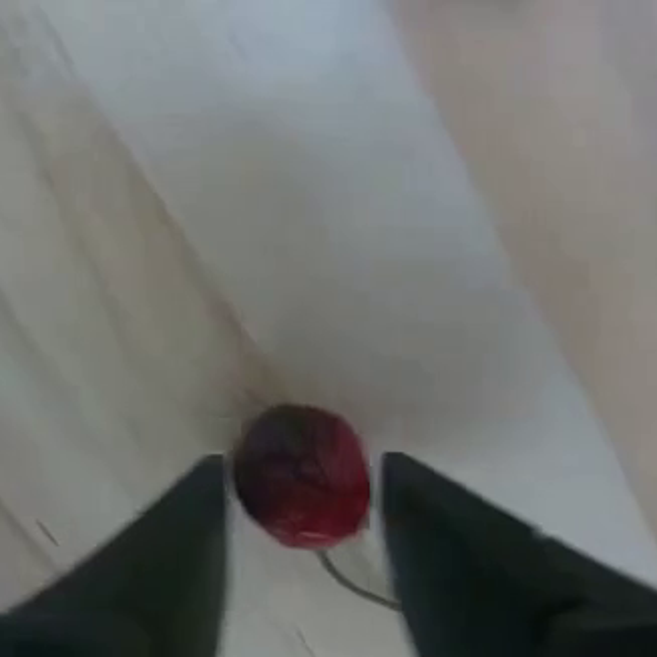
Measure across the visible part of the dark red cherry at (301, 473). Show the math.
Physical size ≈ 2.2 cm
Opposite edges: (301, 406), (301, 547)
Size in the image = 547 - 406 = 141 px
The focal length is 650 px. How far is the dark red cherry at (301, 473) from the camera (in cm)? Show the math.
Distance from the camera = focal length · physical size / size in the image = 650 · 2.2 / 141 = 10.1 cm
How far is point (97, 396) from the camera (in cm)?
11.1
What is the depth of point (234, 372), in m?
0.11
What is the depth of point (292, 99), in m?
0.10
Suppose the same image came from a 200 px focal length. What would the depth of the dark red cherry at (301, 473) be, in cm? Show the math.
Distance from the camera = focal length · physical size / size in the image = 200 · 2.2 / 141 = 3.1 cm
